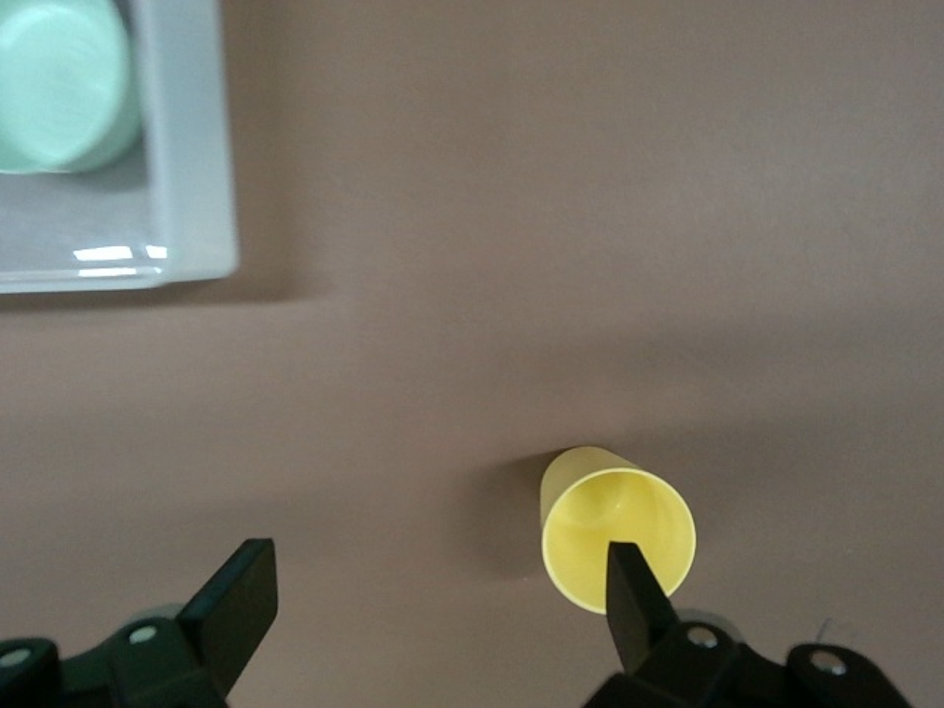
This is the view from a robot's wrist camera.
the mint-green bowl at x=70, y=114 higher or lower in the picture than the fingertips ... Higher.
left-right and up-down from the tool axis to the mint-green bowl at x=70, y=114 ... Left by 227 mm, up by 190 mm.
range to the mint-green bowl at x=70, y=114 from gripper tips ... 349 mm.
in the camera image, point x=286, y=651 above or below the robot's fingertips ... Below.
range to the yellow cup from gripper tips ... 219 mm.
